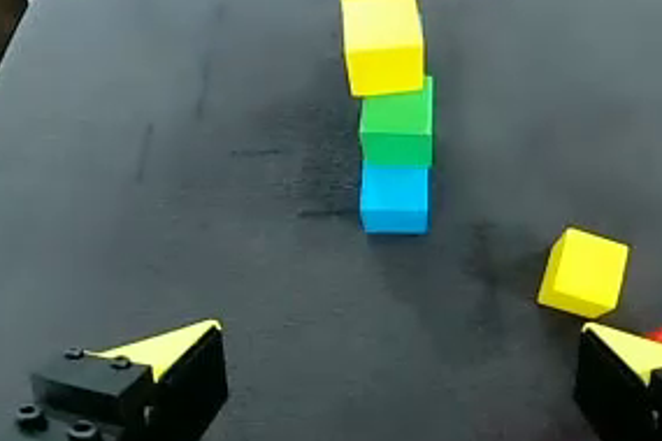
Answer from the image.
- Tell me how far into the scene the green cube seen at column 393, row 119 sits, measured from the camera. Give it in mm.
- Around 203 millimeters.
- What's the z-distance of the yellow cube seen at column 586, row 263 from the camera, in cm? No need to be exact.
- Depth: 20 centimeters.
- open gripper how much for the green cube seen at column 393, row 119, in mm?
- 30 millimeters or so.
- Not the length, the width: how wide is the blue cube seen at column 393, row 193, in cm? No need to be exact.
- 3 centimeters or so.
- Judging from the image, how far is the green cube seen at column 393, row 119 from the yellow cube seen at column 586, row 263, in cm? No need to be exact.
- It's about 11 centimeters.
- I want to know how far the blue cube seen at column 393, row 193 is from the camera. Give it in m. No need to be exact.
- 0.22 meters, roughly.
